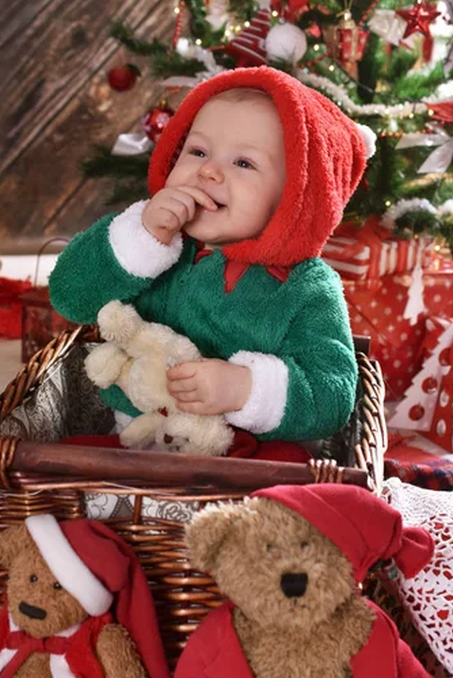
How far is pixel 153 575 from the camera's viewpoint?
883mm

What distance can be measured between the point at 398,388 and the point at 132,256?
109 centimetres

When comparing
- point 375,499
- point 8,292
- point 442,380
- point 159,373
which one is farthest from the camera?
point 8,292

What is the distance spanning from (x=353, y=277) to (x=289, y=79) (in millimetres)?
852

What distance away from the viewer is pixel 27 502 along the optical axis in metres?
0.86

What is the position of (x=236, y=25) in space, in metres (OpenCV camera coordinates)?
(0.02, -0.77, 2.30)

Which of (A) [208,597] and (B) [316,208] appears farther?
(B) [316,208]

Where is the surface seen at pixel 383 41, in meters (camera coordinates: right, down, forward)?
(0.37, -0.70, 2.20)

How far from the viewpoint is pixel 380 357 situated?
200 centimetres

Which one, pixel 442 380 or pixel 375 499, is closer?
pixel 375 499

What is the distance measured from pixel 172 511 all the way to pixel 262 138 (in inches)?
18.0

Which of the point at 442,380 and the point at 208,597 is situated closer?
the point at 208,597

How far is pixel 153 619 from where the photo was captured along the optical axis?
0.85 metres

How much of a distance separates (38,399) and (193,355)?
0.70 feet

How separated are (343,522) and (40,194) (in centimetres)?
260

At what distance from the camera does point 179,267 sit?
1.19 m

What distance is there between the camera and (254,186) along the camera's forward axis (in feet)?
3.54

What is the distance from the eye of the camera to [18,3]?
2970 mm

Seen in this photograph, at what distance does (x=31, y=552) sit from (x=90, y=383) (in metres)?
0.49

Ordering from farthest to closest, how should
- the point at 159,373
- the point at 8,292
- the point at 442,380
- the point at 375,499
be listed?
the point at 8,292 > the point at 442,380 > the point at 159,373 > the point at 375,499

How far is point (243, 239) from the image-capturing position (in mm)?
1122

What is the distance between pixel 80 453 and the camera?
0.82m

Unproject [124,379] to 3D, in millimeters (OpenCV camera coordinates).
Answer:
(-115, 45, 1064)
